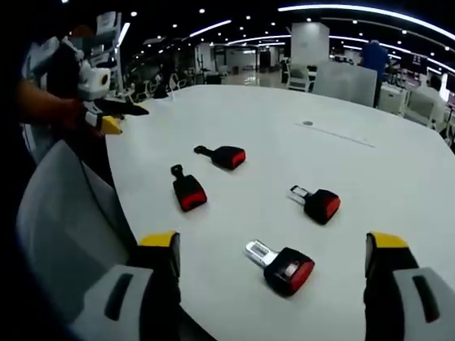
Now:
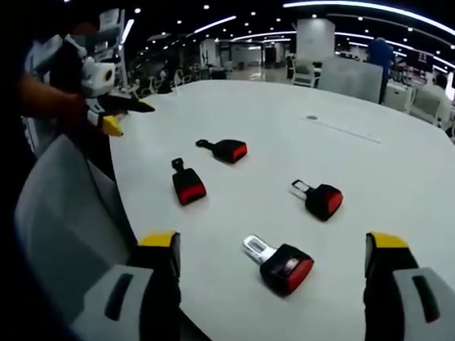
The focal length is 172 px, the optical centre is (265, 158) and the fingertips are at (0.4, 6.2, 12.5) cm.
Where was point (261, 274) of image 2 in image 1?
[264, 277]
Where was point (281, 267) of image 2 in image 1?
[283, 270]
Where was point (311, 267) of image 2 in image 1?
[311, 269]
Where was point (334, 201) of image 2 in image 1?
[332, 205]
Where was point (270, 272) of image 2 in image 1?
[273, 274]
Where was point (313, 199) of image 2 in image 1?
[311, 204]
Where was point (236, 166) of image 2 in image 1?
[234, 172]
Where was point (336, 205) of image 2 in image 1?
[334, 209]
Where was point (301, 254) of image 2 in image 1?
[302, 256]
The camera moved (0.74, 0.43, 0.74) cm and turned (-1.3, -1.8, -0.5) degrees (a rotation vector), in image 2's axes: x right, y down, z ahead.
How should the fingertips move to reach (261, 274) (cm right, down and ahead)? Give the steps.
Same point in image 1: (264, 277)
Lens distortion: too large to triangulate
Depth by eye ≈ 16.2 cm
Right of the camera ≈ -0.5 cm
Down from the camera ≈ 13.0 cm
From the fingertips = (right, down, depth) - fingertips = (-0.5, 13.0, 16.2) - (0.4, 6.2, 12.5) = (-0.9, 6.8, 3.7) cm
If I closed now, would that point be between the fingertips? no
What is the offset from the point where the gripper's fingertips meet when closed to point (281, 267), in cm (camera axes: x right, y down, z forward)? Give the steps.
Same point in image 1: (283, 270)
Lens distortion: too large to triangulate
Depth by eye ≈ 15.5 cm
Right of the camera ≈ 1.7 cm
Down from the camera ≈ 11.5 cm
From the fingertips = (right, down, depth) - fingertips = (1.7, 11.5, 15.5) - (0.4, 6.2, 12.5) = (1.3, 5.3, 3.0) cm
If I closed now, would that point be between the fingertips? no
